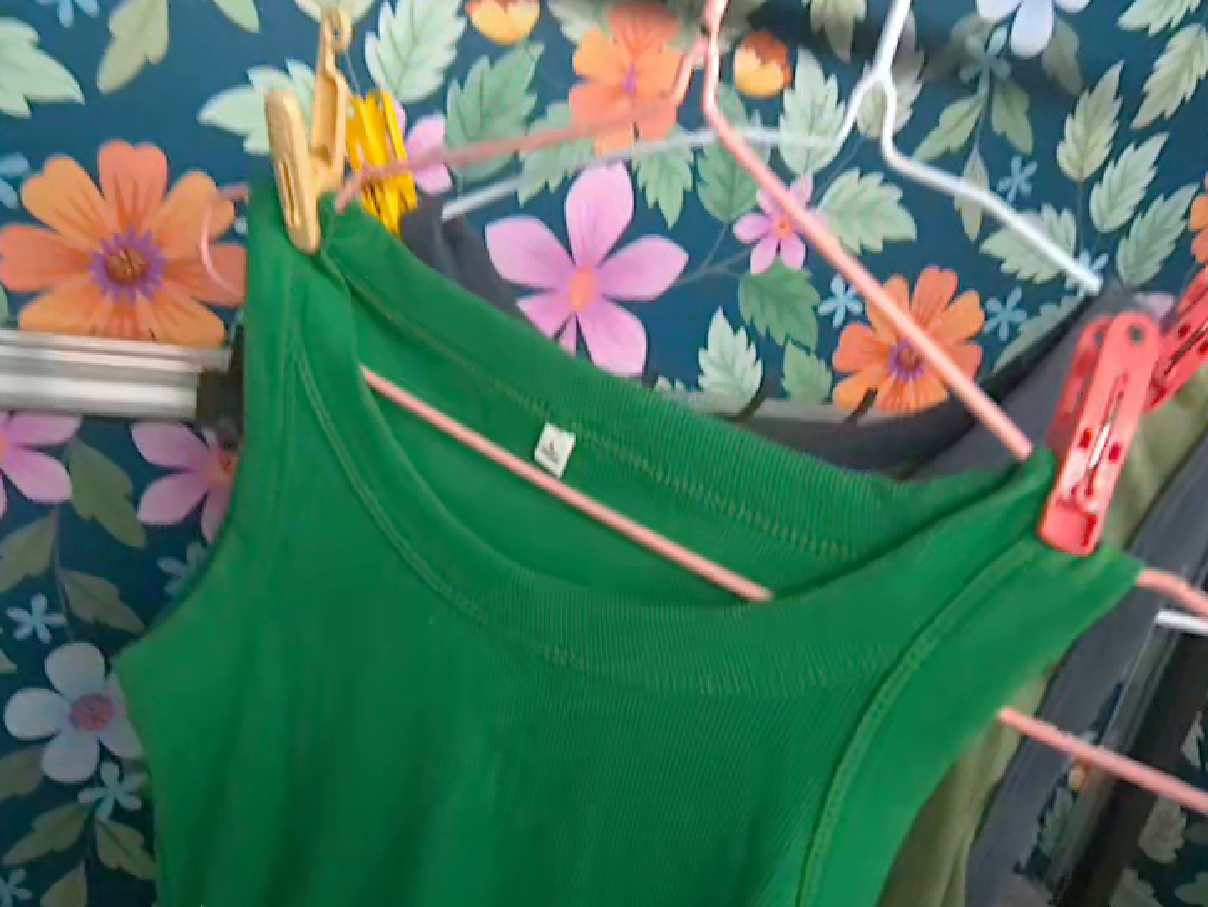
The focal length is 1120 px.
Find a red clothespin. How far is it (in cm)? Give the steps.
Pixel: (1105, 400)
Edge pixels: (1053, 545), (1136, 315)
Apparent span = sqrt((1136 - 1053)^2 + (545 - 315)^2) = 245 px
Real span ≈ 5.7 cm
Depth = focal length * real span / apparent span = 1120 * 5.7 / 245 = 26.1 cm
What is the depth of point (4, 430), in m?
0.590
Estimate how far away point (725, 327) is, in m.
0.731
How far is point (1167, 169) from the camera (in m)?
0.786
